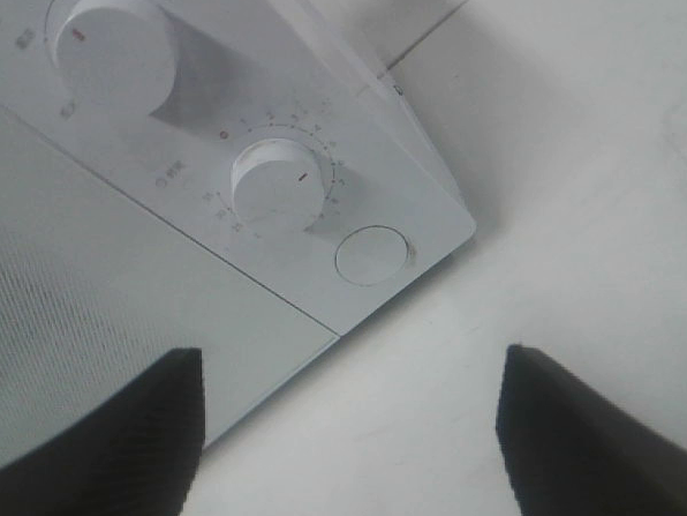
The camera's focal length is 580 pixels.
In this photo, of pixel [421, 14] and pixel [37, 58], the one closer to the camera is pixel [37, 58].
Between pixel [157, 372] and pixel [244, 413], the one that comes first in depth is pixel [157, 372].
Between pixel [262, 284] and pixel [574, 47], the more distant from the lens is pixel [574, 47].
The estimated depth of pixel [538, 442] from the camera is 0.101 m.
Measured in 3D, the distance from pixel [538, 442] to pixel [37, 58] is 0.196 m.
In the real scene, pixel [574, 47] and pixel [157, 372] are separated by 0.323 m, point to point.
